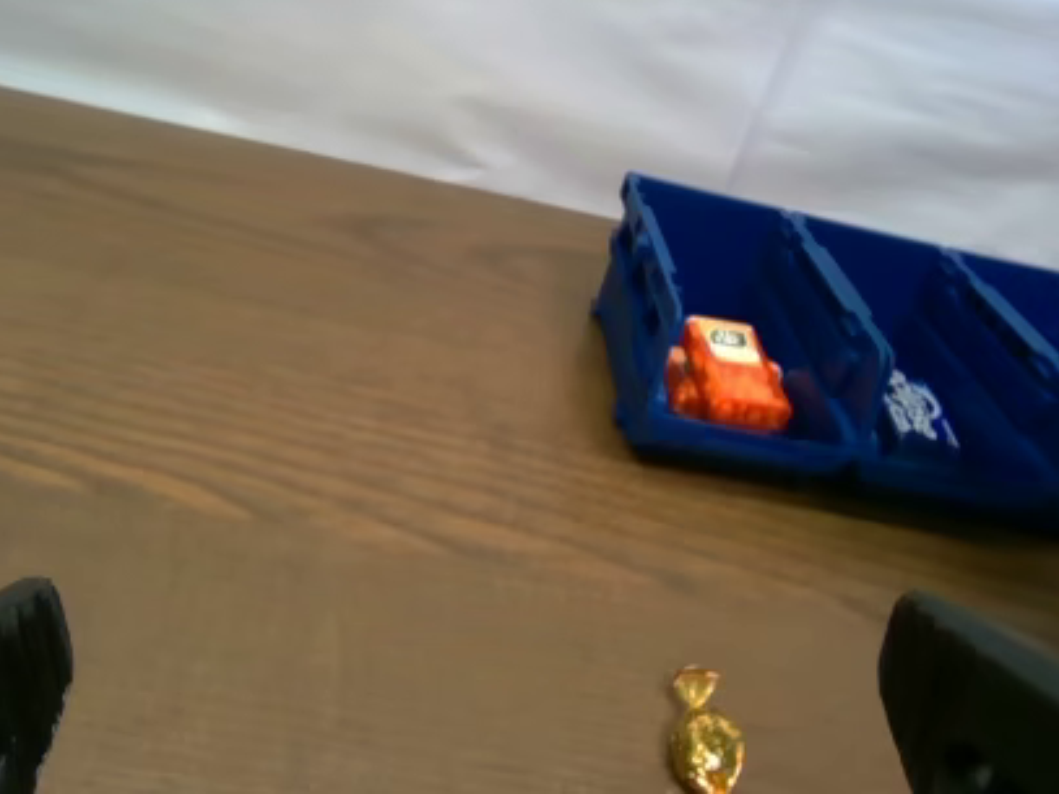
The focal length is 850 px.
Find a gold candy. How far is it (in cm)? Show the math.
Position in the image: (703, 743)
Opposite edges: (675, 730), (740, 730)
Size in the image = 740 - 675 = 65 px
Real size ≈ 2.2 cm
Depth = focal length × real size / size in the image = 850 × 2.2 / 65 = 28.8 cm
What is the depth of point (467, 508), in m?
0.34
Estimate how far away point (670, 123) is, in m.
0.61
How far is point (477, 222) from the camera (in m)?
0.58
